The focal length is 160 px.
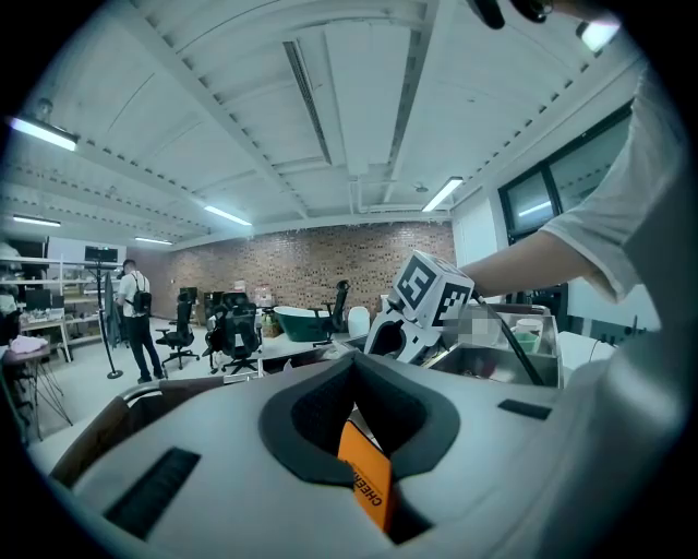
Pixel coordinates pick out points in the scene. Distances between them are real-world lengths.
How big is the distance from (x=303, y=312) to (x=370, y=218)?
242.1cm

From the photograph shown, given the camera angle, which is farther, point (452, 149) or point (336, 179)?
point (336, 179)

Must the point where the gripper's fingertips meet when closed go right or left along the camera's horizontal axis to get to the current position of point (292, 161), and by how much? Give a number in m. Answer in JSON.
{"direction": "left", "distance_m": 0.823}

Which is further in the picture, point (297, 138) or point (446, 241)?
point (446, 241)

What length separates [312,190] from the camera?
283.6cm

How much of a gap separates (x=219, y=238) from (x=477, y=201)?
597.0 centimetres

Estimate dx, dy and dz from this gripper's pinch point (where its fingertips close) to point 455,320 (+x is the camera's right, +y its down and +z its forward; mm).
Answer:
(119, 0, 68)

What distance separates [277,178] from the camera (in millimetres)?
2188

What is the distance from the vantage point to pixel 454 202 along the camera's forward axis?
10.201 feet

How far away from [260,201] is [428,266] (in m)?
3.701

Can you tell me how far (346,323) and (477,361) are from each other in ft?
10.328

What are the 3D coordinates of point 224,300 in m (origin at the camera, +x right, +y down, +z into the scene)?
(-1.466, 0.283, 1.627)

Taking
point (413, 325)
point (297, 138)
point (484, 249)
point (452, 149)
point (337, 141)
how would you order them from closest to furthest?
point (413, 325)
point (337, 141)
point (297, 138)
point (452, 149)
point (484, 249)

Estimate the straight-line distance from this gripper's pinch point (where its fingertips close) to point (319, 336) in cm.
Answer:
304.4

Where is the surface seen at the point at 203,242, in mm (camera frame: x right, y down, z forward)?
(-4108, -934, 3655)

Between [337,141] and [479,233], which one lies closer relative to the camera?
[337,141]

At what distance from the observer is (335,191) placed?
2.957m

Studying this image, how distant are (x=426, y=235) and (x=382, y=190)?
1.521 meters

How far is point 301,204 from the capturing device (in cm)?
322.3

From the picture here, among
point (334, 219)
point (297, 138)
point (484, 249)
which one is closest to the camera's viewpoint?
point (297, 138)

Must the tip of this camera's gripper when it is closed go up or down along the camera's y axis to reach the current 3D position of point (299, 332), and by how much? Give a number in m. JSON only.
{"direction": "down", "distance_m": 1.021}

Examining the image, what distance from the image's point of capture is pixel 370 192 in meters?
3.030

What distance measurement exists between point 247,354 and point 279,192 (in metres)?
2.462

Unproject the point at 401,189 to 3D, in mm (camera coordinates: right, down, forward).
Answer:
(997, -1705, 2942)

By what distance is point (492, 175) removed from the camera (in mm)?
1906

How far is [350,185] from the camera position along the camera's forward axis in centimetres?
230.4

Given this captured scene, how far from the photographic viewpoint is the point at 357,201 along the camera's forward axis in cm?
318.3
